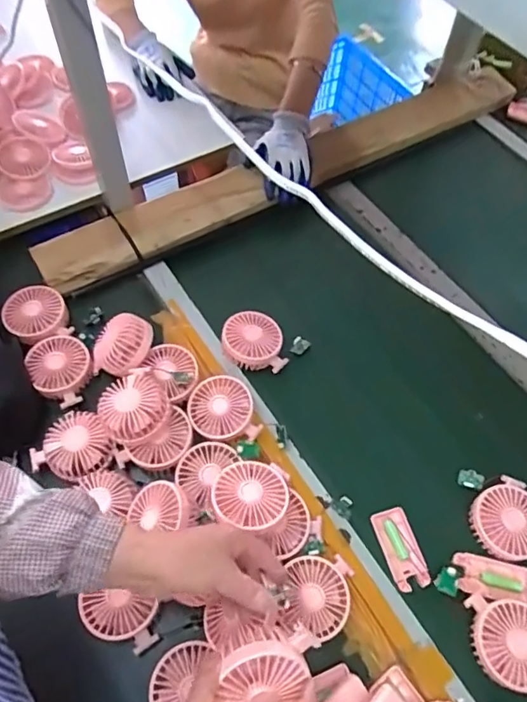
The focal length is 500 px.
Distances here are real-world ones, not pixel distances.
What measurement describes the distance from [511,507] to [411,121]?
0.789m

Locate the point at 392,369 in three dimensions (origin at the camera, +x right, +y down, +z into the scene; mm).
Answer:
(194, 27, 749)

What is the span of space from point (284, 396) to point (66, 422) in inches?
12.21

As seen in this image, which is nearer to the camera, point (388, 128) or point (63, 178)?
point (63, 178)

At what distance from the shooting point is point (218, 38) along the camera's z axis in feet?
4.100

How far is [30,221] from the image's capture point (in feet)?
2.773

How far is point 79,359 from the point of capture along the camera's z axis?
0.710m

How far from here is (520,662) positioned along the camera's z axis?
21.76 inches

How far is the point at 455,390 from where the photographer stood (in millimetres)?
744

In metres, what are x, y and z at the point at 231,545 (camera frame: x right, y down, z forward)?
(-0.027, 0.166, 0.424)

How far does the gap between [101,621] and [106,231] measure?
0.567 metres

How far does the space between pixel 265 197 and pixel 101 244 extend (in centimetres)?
30.3

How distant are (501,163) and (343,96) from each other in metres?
1.420

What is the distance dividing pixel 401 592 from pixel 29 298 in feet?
2.164

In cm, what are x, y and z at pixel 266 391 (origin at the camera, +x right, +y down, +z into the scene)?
(0.4, 6.1, 75.9)

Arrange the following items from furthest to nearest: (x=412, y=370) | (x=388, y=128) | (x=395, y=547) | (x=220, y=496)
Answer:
(x=388, y=128) > (x=412, y=370) > (x=395, y=547) > (x=220, y=496)

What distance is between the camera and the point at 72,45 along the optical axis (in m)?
0.648

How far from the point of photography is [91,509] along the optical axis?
394 mm

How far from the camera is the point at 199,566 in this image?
0.401 metres

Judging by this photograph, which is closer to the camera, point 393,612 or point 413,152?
point 393,612

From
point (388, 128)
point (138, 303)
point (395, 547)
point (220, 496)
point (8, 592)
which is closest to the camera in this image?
point (8, 592)

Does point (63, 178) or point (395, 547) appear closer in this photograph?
point (395, 547)

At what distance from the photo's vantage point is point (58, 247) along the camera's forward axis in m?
0.796
